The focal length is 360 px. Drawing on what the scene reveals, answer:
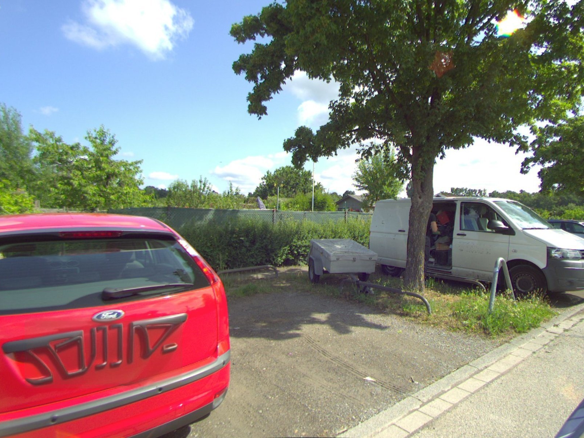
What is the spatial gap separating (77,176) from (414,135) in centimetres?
1009

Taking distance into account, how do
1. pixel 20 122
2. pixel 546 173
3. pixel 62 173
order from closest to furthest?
pixel 62 173 < pixel 546 173 < pixel 20 122

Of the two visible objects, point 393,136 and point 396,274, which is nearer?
point 393,136

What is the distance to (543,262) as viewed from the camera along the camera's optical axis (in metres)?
6.07

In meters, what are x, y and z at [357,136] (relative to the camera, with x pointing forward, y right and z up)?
(6.75, 1.24, 1.50)

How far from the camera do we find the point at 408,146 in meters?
6.69

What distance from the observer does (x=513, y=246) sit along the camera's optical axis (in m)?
6.50

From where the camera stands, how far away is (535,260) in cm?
619

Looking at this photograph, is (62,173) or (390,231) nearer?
(390,231)

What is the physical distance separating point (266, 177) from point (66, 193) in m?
50.0

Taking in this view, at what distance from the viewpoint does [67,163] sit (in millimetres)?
13447

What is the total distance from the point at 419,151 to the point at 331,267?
8.65ft

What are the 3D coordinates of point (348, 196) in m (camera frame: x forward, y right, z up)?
(30.99, 4.89, 1.90)

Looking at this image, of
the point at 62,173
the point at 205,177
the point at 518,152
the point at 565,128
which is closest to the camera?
the point at 518,152

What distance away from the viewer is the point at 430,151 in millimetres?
6204

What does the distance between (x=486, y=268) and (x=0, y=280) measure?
726 centimetres

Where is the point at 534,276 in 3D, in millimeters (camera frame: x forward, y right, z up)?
(6237, 4313, -988)

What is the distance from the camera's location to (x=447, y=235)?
8.02 metres

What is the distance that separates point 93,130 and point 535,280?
14.2m

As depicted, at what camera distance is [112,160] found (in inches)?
517

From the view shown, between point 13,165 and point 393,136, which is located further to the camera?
point 13,165

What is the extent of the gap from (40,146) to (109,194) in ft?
10.00

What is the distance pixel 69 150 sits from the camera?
12717mm
